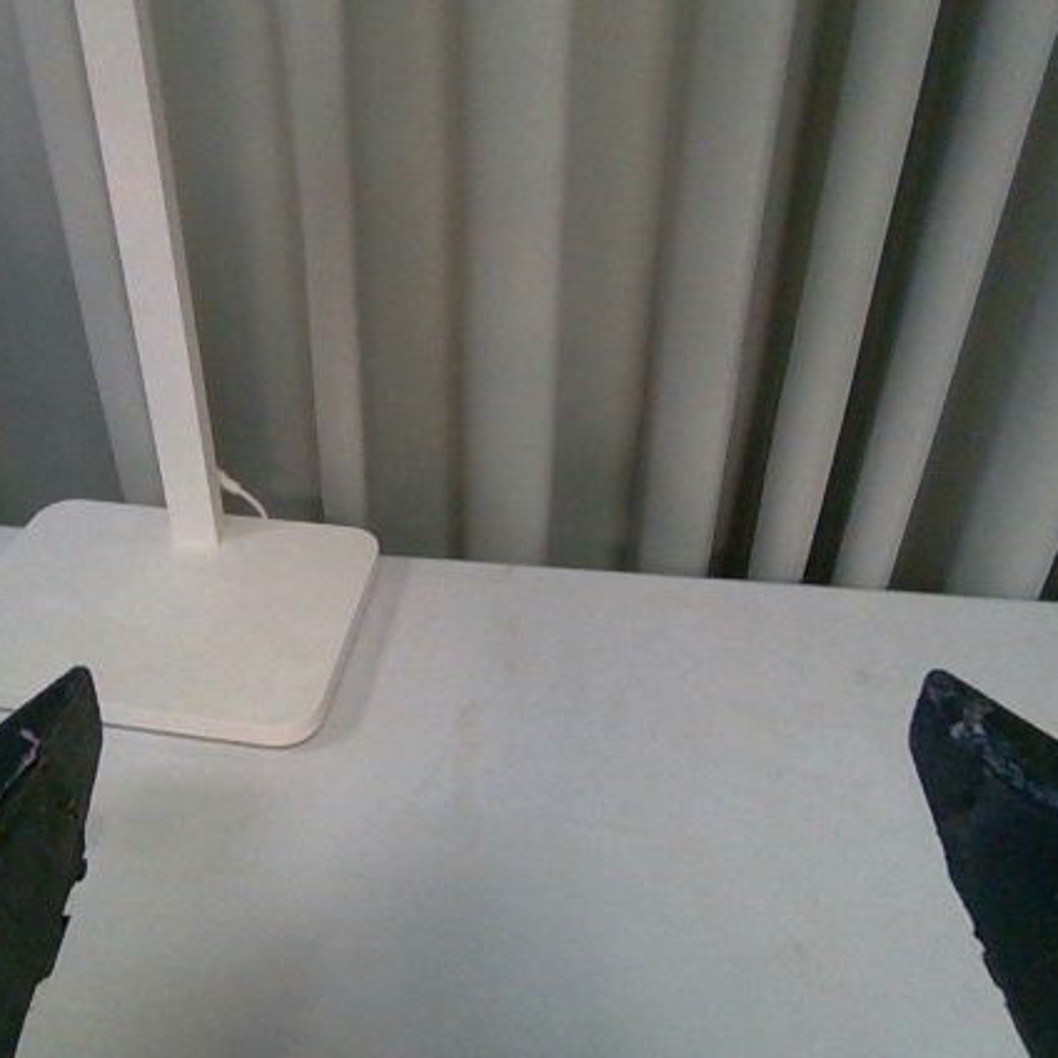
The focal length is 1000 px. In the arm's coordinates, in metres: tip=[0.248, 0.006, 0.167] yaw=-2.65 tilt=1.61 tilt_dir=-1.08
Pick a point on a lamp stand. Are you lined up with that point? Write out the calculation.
Lamp stand: pixel (158, 622)
Where the gripper would land if it went straight down: below the picture
Error right in the picture ~ -0.146 m
Error up in the picture ~ 0.344 m
Picture right, in the arm's axes = (cos(yaw), sin(yaw)) = (cos(-2.65), sin(-2.65)) = (-0.882, -0.472)
Picture up, in the arm's axes = (-sin(yaw), cos(yaw)) = (0.472, -0.882)
Move = error right * picture right + error up * picture up = -0.146 * (-0.882, -0.472) + 0.344 * (0.472, -0.882) = (0.291, -0.234) m
Goal = tip + move = (0.248, 0.006) + (0.291, -0.234) = (0.539, -0.228) m
Length of the move = sqrt(0.291**2 + (-0.234)**2) = 0.373 m
Lined up (within 0.02 m)? 0.373 >= 0.02, so no
